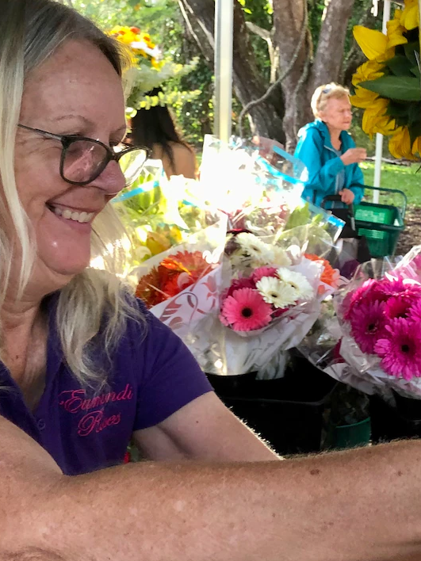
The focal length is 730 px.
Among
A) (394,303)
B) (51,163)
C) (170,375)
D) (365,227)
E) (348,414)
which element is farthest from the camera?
(365,227)

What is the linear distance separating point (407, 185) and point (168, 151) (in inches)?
363

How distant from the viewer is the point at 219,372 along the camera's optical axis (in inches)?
86.6

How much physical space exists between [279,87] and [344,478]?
29.5 ft

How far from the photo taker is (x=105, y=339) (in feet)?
4.68

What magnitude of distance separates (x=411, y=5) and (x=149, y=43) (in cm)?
326

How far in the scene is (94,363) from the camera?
4.58 feet

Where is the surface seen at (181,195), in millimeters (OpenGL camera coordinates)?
(-104, 305, -2601)

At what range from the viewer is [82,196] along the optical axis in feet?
4.24

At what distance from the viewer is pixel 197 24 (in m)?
8.49

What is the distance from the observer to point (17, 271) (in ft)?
4.04

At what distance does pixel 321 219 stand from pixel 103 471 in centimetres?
206

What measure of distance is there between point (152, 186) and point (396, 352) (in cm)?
107

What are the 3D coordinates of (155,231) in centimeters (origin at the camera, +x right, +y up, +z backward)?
(-18, 16, -239)

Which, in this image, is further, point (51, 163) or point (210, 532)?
point (51, 163)

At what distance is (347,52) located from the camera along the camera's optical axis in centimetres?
1409

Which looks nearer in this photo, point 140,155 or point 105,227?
point 105,227

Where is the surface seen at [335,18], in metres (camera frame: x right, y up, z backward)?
(1.48, 3.11, -8.51)

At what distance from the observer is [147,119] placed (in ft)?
13.6

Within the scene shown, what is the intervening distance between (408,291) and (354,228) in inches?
149

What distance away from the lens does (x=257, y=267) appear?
227 cm

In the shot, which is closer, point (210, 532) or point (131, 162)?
point (210, 532)

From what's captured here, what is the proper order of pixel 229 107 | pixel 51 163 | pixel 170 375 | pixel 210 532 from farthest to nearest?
pixel 229 107 > pixel 170 375 > pixel 51 163 > pixel 210 532
